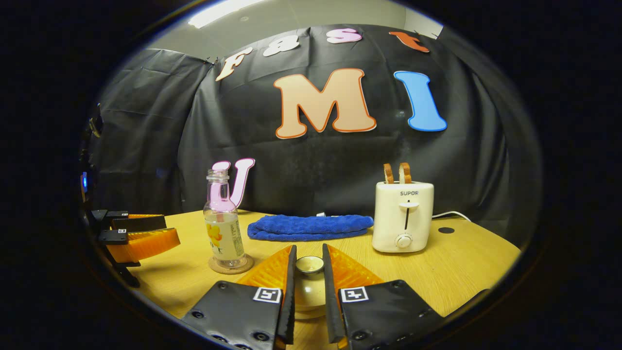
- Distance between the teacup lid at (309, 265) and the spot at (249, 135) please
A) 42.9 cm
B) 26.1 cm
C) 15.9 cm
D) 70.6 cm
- D
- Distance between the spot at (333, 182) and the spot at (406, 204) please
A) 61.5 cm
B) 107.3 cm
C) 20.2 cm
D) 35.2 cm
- D
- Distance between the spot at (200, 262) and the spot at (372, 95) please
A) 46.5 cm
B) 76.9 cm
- B
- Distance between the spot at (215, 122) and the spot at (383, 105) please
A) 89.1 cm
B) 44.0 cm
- A
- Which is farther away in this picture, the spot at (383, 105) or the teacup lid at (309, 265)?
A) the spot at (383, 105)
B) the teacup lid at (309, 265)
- A
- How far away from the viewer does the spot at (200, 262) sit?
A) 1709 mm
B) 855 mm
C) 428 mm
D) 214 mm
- D
